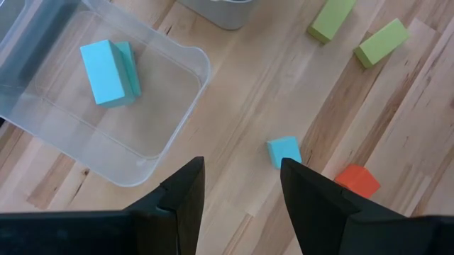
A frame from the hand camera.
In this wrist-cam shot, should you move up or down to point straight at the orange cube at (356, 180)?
down
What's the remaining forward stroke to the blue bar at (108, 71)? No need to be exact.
131 millimetres
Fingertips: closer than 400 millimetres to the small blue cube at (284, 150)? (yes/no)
yes
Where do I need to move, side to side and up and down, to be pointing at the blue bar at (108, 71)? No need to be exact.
left 127 millimetres, up 33 millimetres
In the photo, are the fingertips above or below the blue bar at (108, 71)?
below
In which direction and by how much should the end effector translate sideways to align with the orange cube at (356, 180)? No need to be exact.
right 134 millimetres
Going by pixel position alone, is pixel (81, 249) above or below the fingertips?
below
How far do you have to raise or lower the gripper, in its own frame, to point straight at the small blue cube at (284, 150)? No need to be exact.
down 53 millimetres
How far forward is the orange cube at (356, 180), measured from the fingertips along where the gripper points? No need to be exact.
128 millimetres
